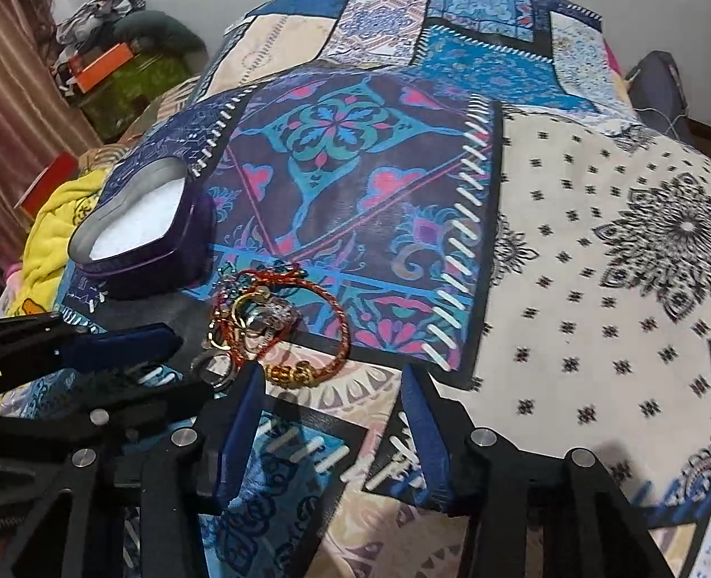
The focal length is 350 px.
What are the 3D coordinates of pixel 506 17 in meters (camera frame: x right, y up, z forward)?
(0.276, 0.469, 0.426)

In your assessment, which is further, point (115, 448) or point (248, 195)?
point (248, 195)

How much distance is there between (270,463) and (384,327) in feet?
0.244

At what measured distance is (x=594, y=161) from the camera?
0.546ft

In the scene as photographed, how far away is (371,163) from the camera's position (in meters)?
0.192

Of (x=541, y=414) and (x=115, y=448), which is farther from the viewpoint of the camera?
(x=541, y=414)

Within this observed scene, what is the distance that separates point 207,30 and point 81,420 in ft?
6.025

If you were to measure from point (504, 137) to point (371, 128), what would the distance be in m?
0.083

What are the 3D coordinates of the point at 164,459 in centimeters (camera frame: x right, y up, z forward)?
(-4.1, -3.8, 6.2)

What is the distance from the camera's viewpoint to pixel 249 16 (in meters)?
0.533

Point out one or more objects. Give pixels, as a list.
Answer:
- red cord bracelet [318,307]

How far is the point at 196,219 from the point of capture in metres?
0.178

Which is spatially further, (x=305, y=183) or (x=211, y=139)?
(x=211, y=139)

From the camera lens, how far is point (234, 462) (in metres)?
0.071

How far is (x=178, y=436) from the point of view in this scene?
0.070 meters

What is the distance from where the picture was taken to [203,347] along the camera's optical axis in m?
0.156

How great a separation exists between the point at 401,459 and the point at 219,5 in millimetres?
1789

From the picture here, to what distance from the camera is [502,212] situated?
0.169 meters
